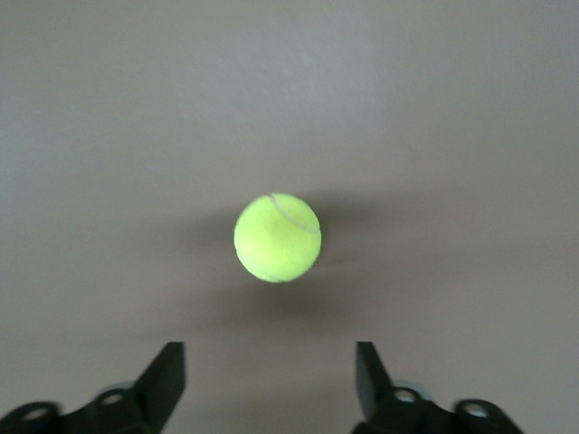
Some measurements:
**Give me the range from the camera to pixel (443, 217). (in millimeters) Use a full sentence.**
The range from the camera to pixel (443, 217) is 291 millimetres.

**Camera distance of pixel (134, 59), in millimeters? Use a full sentence.**
Pixel (134, 59) has a depth from the camera of 266 millimetres.

**Can you estimate how far pixel (423, 129) is from pixel (213, 355), in millimeters? Use a full sentence.**
Between pixel (213, 355) and pixel (423, 129), the distance is 265 millimetres.

**When you look at this picture and think about how far things are from the camera, which would you say is nearer, pixel (195, 46) or pixel (563, 385)? Use a full sentence.**
In this photo, of pixel (195, 46) and pixel (563, 385), the one closer to the camera is pixel (195, 46).

**Tell me the distance from the viewpoint to pixel (261, 214). (in millimeters) Use a full sentence.**
The depth of pixel (261, 214) is 255 millimetres.

**Tell me how far it is between pixel (195, 46) and pixel (443, 217). (in millimeters) Use a full sentence.**
Measured in 3D, the distance from pixel (195, 46) to pixel (443, 217) is 239 millimetres.

**Pixel (423, 129): less than 200 millimetres from camera? (yes/no)**
No

